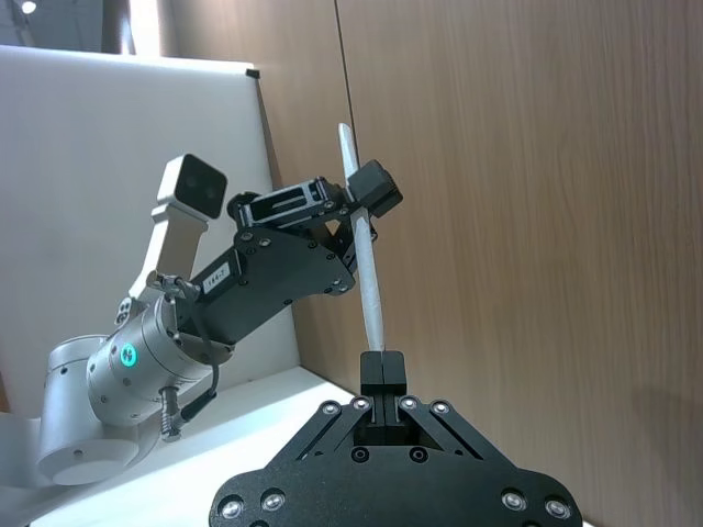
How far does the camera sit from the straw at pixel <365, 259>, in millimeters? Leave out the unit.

202

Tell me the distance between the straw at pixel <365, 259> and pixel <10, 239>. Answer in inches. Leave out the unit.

29.8

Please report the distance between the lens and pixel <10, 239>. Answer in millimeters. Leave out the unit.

701

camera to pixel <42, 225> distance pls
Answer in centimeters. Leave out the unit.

72.4

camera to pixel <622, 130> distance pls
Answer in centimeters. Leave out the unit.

33.7

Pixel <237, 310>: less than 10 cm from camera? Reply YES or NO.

NO

